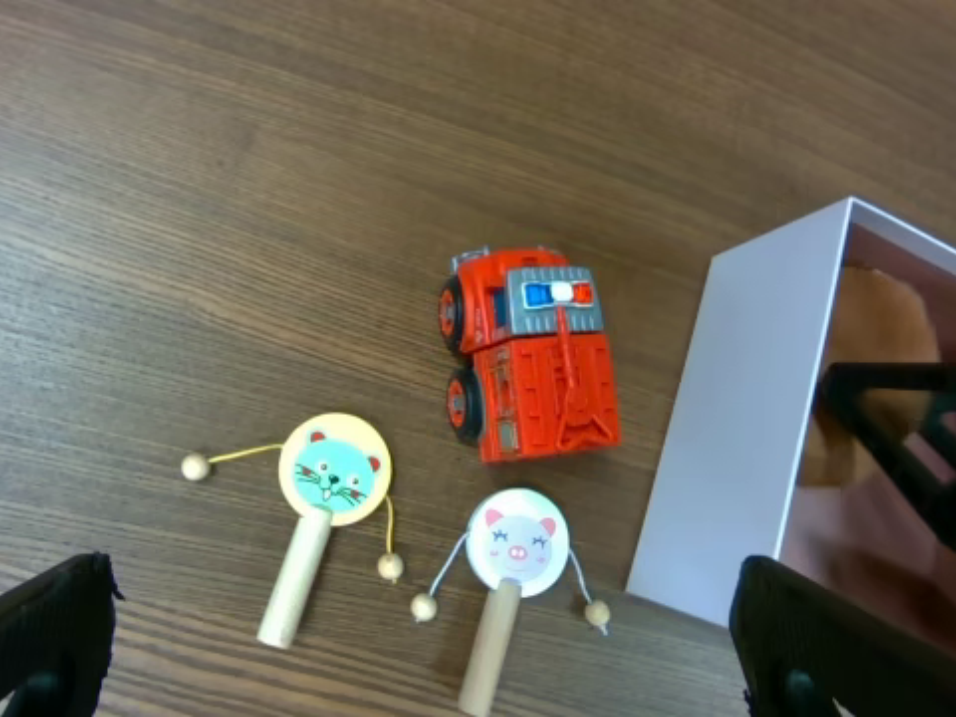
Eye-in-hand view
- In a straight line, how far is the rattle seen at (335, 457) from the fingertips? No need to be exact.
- 20 centimetres in a straight line.
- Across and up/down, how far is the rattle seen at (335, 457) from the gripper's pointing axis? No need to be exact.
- The gripper should go 4 centimetres left and 9 centimetres down.
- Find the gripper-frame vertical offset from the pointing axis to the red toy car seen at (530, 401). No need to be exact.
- It's 5 centimetres down in the gripper's frame.
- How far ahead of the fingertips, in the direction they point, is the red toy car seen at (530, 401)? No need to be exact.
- Looks like 15 centimetres.
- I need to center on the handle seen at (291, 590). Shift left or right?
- Left, no doubt.
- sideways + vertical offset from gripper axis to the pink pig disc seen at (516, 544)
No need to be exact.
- You'd move 4 centimetres right and 14 centimetres down.
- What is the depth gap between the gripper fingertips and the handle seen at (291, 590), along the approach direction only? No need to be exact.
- Looks like 13 centimetres.
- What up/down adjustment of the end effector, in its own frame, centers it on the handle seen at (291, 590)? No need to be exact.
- Shift 13 centimetres down.
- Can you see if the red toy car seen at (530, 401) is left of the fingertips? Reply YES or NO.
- NO
